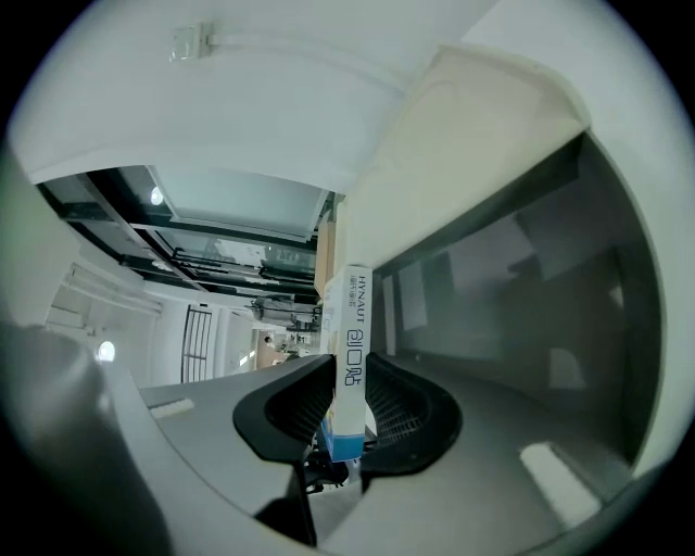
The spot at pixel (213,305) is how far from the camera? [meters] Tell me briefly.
Estimated at 3.13 metres.
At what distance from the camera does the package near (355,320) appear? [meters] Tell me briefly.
Depth: 0.11 metres.
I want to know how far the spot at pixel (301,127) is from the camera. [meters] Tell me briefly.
Depth: 0.33 metres.
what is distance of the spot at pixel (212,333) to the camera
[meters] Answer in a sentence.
It's roughly 3.34 metres from the lens.
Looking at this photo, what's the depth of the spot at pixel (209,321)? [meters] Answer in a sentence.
That's 3.42 metres.
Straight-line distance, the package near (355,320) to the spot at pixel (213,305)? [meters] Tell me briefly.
Roughly 4.44 metres in a straight line.
